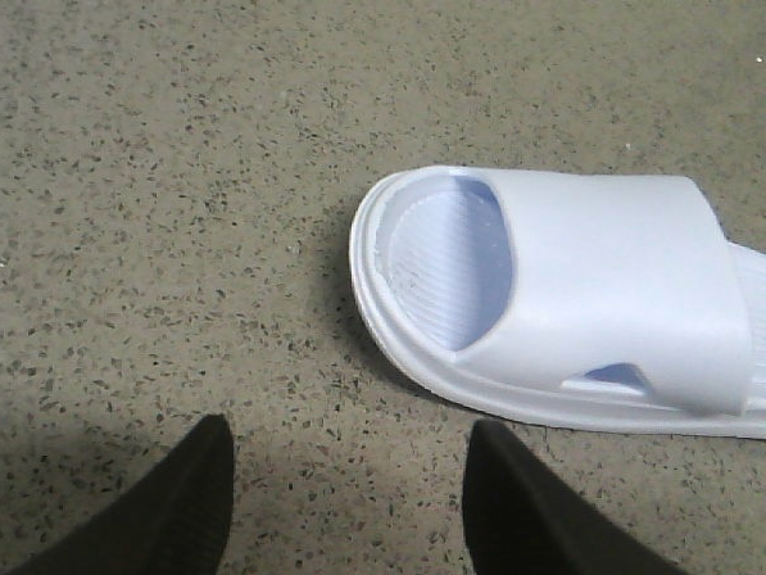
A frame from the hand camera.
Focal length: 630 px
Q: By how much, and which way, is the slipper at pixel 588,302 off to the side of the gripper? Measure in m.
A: right by 0.074m
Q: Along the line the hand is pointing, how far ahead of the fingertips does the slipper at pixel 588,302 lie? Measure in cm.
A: approximately 8.4cm
